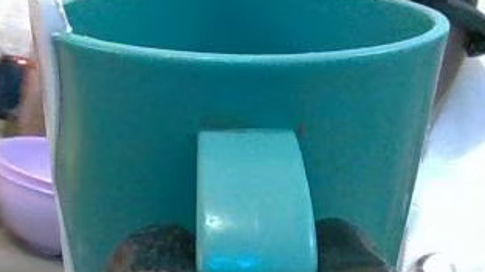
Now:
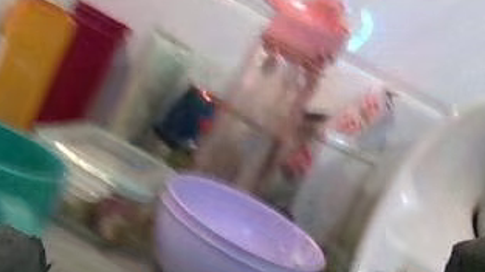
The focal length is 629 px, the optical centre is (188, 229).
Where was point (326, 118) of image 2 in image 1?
hidden
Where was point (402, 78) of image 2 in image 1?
out of view
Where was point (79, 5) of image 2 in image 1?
out of view
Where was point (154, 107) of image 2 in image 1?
out of view
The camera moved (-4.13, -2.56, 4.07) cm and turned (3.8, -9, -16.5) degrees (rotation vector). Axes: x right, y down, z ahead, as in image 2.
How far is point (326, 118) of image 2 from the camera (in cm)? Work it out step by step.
Same point in image 1: hidden, so can't triangulate
Estimated depth ≈ 65.8 cm
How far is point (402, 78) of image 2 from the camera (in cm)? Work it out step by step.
Same point in image 1: out of view, so can't triangulate
Estimated depth ≈ 69.4 cm
